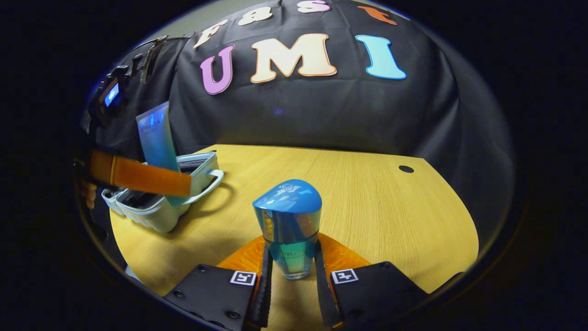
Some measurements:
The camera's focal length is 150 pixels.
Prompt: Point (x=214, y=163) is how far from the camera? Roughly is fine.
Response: Roughly 41cm

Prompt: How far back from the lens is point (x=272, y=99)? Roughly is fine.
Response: Roughly 60cm

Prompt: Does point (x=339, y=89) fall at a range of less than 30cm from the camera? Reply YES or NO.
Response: NO

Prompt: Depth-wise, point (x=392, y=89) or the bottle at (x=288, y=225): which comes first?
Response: The bottle at (x=288, y=225)

